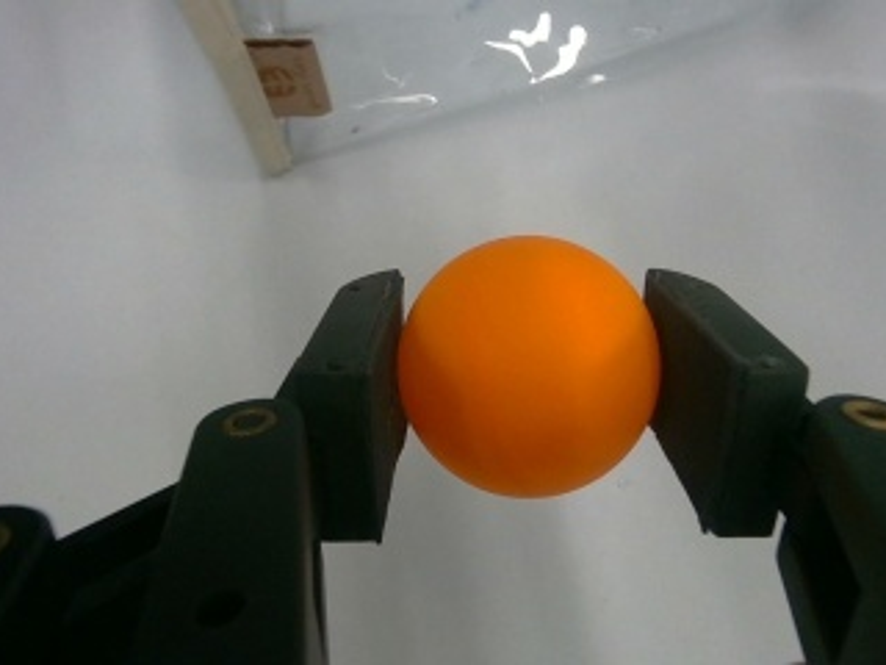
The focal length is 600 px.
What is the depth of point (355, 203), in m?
0.206
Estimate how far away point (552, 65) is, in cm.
20.9
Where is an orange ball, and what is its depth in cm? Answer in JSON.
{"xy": [527, 361], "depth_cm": 8.3}
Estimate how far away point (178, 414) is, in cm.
20.0
